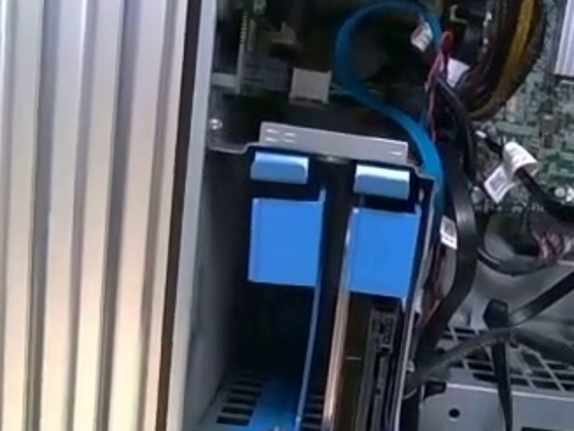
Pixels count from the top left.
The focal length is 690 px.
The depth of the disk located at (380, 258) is 21 centimetres.
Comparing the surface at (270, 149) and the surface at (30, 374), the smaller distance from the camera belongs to the surface at (270, 149).
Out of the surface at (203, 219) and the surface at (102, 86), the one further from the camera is the surface at (102, 86).
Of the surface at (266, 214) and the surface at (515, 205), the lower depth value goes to the surface at (266, 214).
